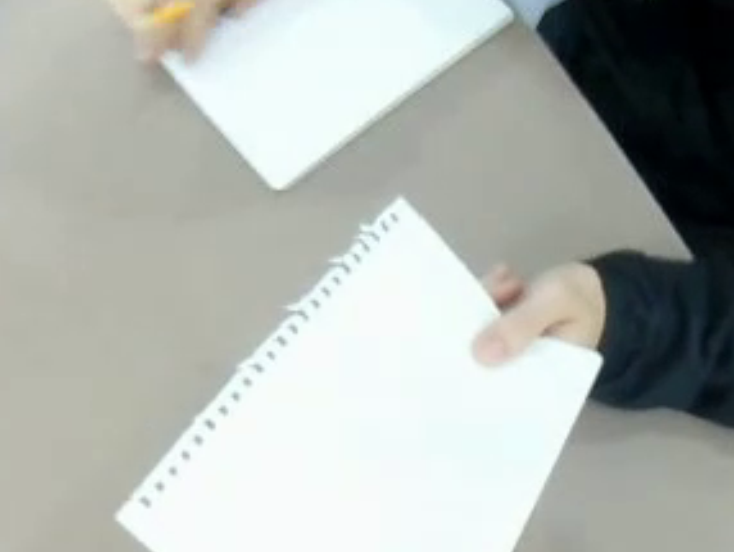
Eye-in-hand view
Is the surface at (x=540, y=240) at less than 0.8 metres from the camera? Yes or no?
Yes.

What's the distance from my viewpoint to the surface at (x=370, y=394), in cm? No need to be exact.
40

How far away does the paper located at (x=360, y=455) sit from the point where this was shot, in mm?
379

